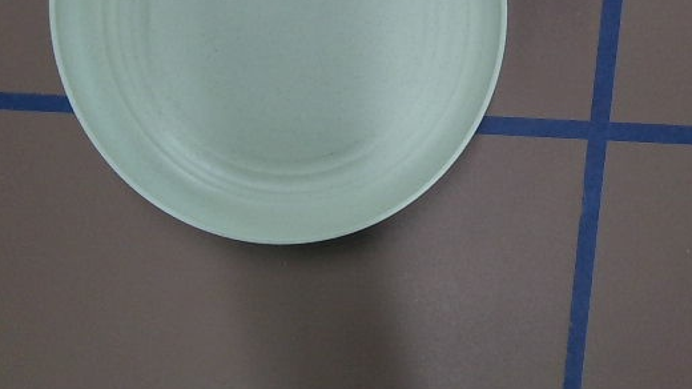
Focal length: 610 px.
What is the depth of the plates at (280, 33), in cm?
30.9
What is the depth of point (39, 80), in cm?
34.9
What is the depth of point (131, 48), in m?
0.331
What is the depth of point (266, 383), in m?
0.367
